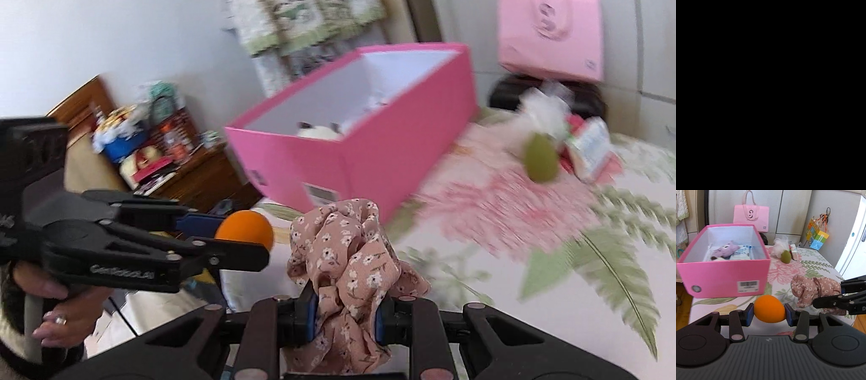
**Question:** From the camera, how far is the orange ball near (769, 308)? Roughly is fine. Answer in a sentence.
**Answer:** The scene depth at the orange ball near (769, 308) is 137mm.

**Question:** Is the tabletop near (818, 266) set back farther from the camera than pixel (740, 194)?
**Answer:** No.

**Question:** Estimate the real-world distance between the tabletop near (818, 266) and pixel (803, 197). Roughly is fine. Answer in a sentence.
**Answer:** The Euclidean distance from the tabletop near (818, 266) to pixel (803, 197) measures 972mm.

